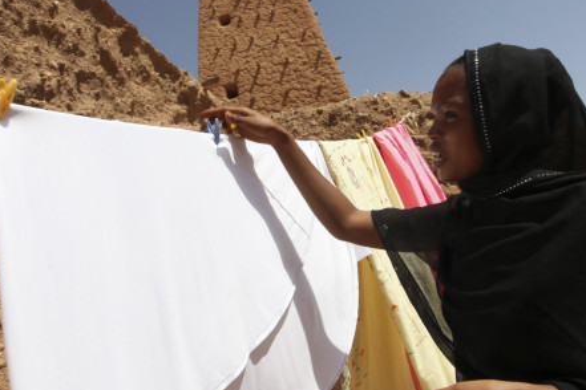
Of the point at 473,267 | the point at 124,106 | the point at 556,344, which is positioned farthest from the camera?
the point at 124,106

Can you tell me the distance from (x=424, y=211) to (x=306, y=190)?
315 mm

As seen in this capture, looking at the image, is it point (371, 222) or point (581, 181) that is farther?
point (371, 222)

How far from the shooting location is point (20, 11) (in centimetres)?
185

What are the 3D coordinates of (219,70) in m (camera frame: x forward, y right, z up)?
(7.30, -1.09, 1.88)

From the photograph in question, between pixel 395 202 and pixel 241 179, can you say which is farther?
pixel 395 202

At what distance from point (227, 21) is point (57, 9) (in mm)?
5904

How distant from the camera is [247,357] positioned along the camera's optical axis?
1007 millimetres

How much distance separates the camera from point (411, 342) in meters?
1.44

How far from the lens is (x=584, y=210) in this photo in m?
0.74

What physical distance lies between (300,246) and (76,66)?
1324 mm

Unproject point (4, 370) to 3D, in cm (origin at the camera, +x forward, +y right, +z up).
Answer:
(141, -84, -51)

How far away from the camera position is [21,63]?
5.79 ft

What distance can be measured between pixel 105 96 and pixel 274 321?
1423 millimetres

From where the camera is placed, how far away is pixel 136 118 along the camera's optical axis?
2.13m

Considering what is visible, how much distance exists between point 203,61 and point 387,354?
21.7 ft

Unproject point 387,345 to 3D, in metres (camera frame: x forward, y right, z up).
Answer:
(1.67, 0.34, -0.54)

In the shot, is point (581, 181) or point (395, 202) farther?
point (395, 202)

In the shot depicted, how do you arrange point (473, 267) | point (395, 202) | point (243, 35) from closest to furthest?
point (473, 267) → point (395, 202) → point (243, 35)

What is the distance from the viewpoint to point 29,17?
6.16 ft

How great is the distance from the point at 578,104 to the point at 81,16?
204 centimetres

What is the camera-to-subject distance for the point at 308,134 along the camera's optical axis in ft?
9.79

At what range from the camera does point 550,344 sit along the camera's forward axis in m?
0.72
